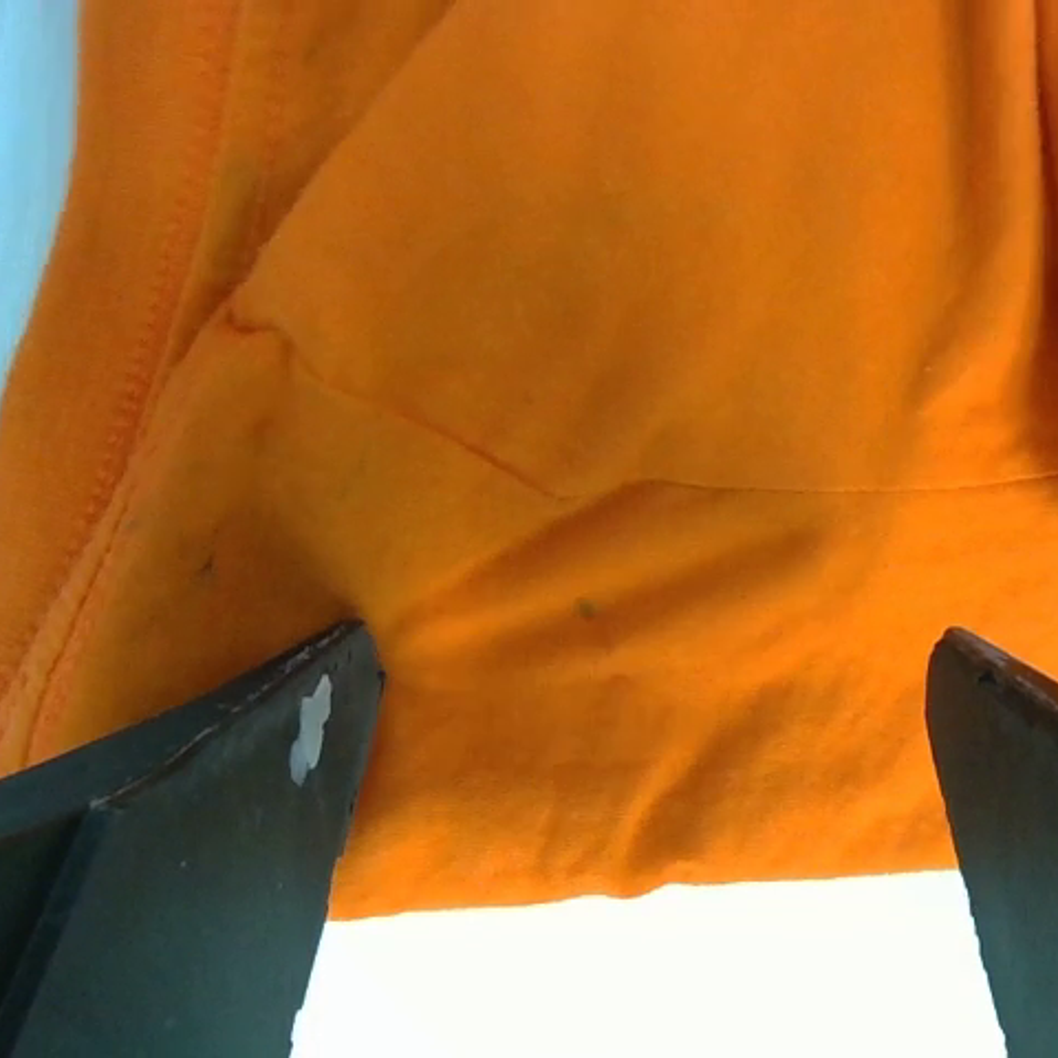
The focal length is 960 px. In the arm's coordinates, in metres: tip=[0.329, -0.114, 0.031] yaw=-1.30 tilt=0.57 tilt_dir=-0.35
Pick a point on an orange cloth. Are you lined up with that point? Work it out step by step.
Orange cloth: at (660, 439)
Spot straight below the gripper: (617, 622)
Error right in the picture ~ 0.008 m
Error up in the picture ~ 0.030 m
Picture right, in the arm's axes = (cos(yaw), sin(yaw)) = (cos(-1.30), sin(-1.30)) = (0.267, -0.964)
Picture up, in the arm's axes = (-sin(yaw), cos(yaw)) = (0.964, 0.267)
Move = error right * picture right + error up * picture up = 0.008 * (0.267, -0.964) + 0.030 * (0.964, 0.267) = (0.031, 0.000) m
Target = tip + move = (0.329, -0.114) + (0.031, 0.000) = (0.360, -0.114) m
Length of the move = sqrt(0.031**2 + 0.000**2) = 0.031 m
Lined up (within 0.02 m)? 0.031 >= 0.02, so no
